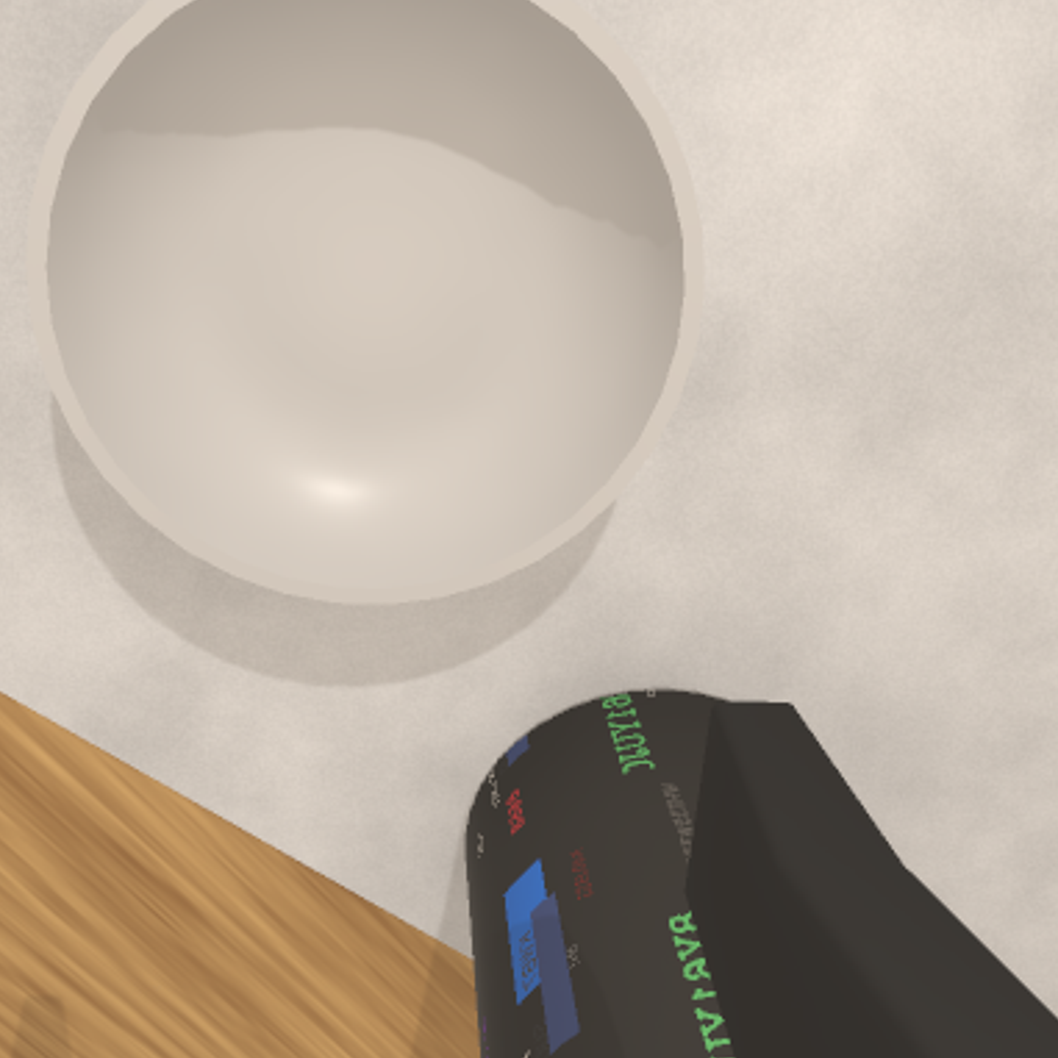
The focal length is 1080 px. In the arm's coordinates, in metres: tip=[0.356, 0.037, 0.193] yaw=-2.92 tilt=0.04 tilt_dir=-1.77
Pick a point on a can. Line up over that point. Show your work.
Can: pixel (601, 948)
Spot straight below the gripper: (353, 445)
Gap right in the picture ~ 0.038 m
Gap up in the picture ~ -0.057 m
Picture right, in the arm's axes = (cos(yaw), sin(yaw)) = (cos(-2.92), sin(-2.92)) = (-0.976, -0.220)
Picture up, in the arm's axes = (-sin(yaw), cos(yaw)) = (0.220, -0.976)
Move = gap right * picture right + gap up * picture up = 0.038 * (-0.976, -0.220) + (-0.057) * (0.220, -0.976) = (-0.050, 0.047) m
Goal = tip + move = (0.356, 0.037) + (-0.050, 0.047) = (0.306, 0.084) m
Distance to move = sqrt((-0.050)**2 + 0.047**2) = 0.069 m
Lined up before the move (within 0.02 m)? 0.069 >= 0.02, so no
